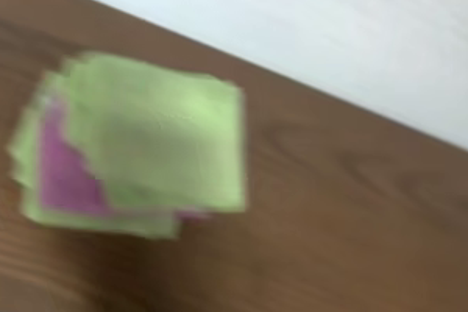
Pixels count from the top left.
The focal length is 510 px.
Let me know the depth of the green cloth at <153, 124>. The camera is 43.2 centimeters from the green cloth at <153, 124>.
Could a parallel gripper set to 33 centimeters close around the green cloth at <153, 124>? yes
